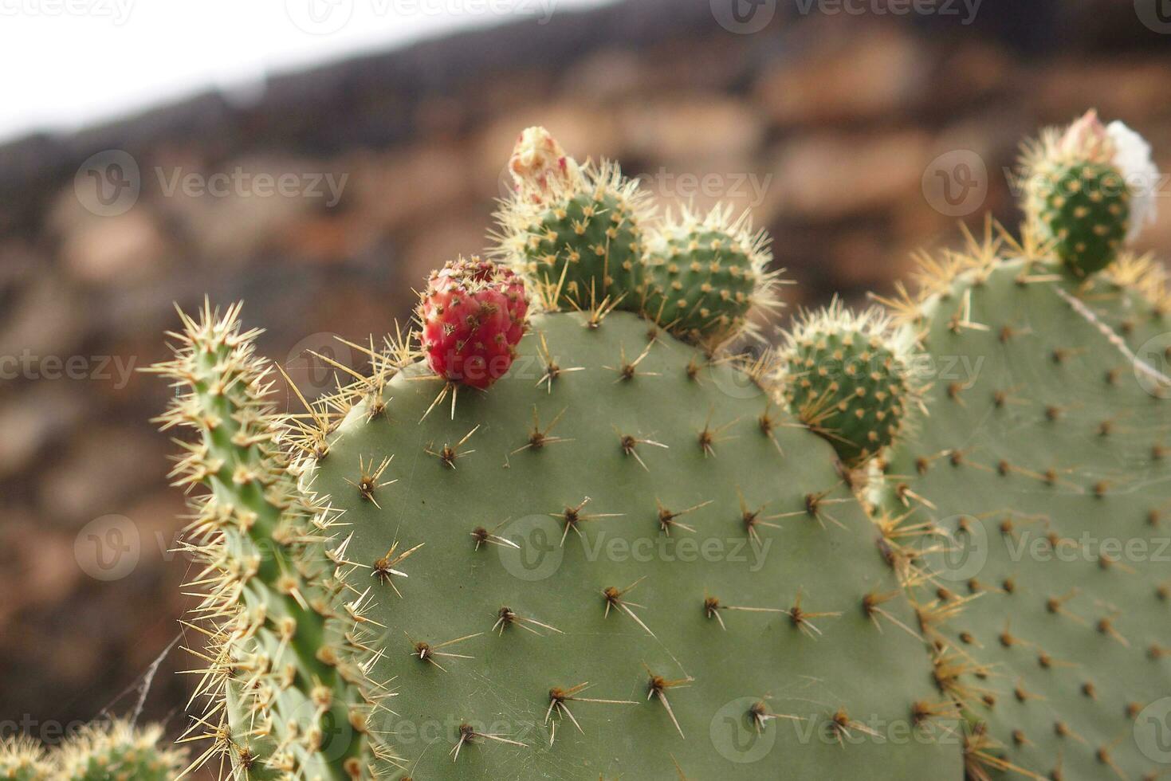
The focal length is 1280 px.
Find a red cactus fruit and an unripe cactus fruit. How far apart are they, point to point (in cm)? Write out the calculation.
Red cactus fruit: at (472, 321), depth ≈ 37.5 cm
Unripe cactus fruit: at (573, 226), depth ≈ 42.3 cm
Gap in the image plane ≈ 4.5 cm
Depth gap = 42.3 − 37.5 = 4.8 cm
Distance = √(gap in the image plane² + depth gap²) = √(4.5² + 4.8²) = 6.6 cm
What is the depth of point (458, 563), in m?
0.369
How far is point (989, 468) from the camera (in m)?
0.523
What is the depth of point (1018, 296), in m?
0.564
